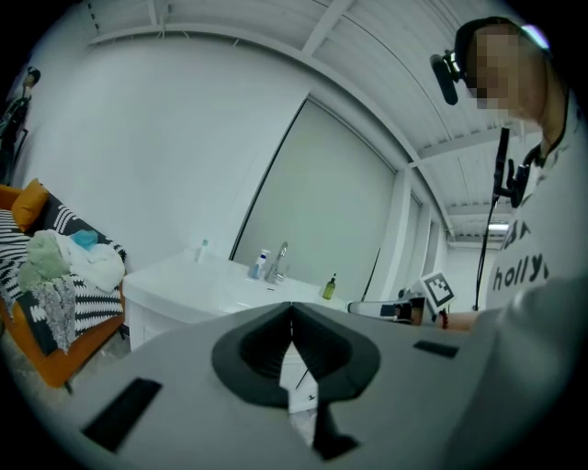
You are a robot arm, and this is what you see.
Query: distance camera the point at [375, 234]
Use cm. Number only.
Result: 154.9
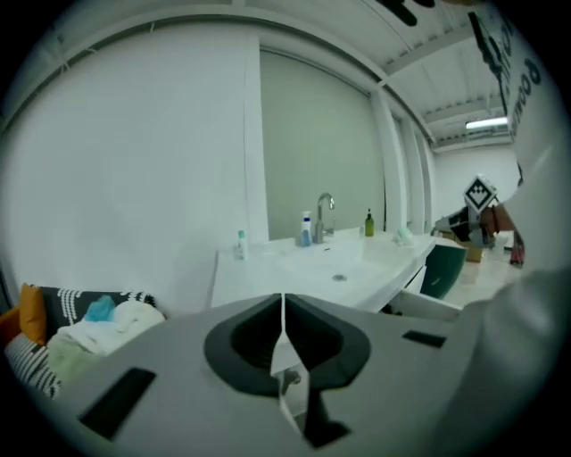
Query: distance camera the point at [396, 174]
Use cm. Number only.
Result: 130.5
